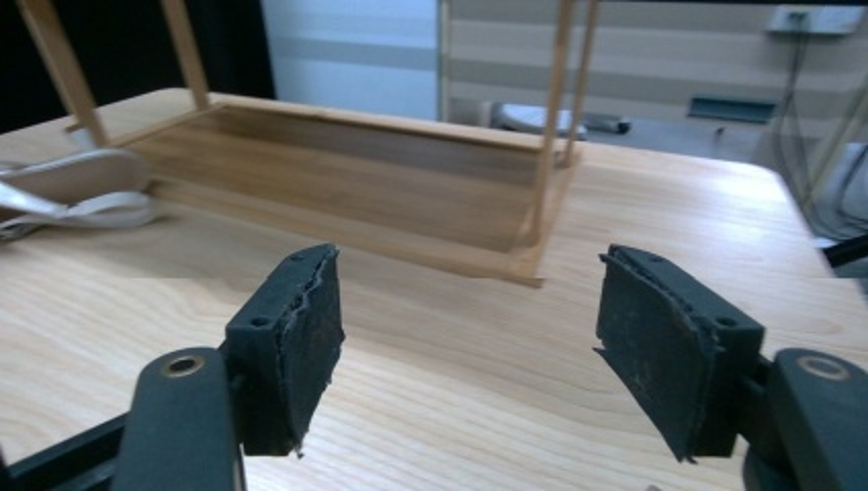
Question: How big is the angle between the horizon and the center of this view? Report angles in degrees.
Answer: 33 deg.

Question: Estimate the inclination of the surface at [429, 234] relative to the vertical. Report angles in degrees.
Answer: 89 deg.

